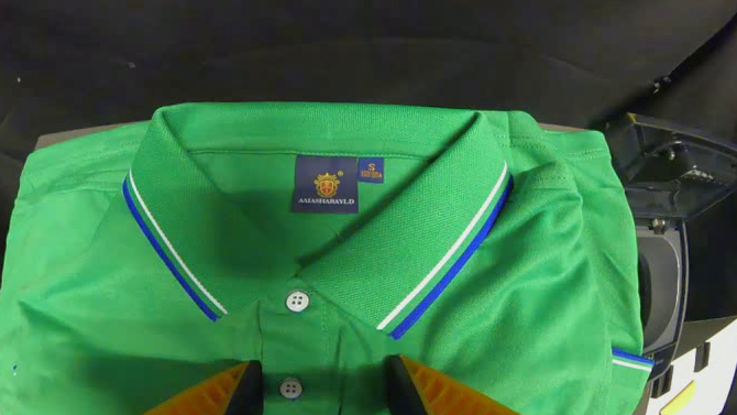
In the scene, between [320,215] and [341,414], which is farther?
[320,215]

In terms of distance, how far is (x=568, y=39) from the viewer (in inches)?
23.69

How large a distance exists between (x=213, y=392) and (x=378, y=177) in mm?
119

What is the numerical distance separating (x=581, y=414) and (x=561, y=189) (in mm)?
123

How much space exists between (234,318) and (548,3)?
742 millimetres

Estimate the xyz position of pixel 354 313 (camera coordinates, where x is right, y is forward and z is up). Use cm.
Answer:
(-0.5, 13.5, -4.7)

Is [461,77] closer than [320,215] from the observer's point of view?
No

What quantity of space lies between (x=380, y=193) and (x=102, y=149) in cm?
15.3

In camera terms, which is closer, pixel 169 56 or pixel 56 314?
pixel 56 314

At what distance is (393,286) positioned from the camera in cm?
13.7

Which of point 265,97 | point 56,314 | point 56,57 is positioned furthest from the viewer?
point 265,97

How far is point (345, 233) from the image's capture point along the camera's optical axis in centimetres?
14.9

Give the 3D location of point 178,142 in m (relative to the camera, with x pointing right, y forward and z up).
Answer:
(-0.091, 0.156, 0.038)

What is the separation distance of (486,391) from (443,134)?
132 millimetres

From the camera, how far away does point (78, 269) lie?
0.126 metres

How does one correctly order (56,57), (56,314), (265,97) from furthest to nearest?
(265,97)
(56,57)
(56,314)

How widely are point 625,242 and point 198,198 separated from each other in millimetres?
210

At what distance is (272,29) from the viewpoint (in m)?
0.548

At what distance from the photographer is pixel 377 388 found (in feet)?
0.413

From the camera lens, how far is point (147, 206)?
13.6cm

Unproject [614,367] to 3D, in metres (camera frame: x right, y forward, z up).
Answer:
(0.131, 0.135, -0.090)

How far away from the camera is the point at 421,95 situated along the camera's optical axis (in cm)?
79.7

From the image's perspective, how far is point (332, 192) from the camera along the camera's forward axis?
15.5 cm
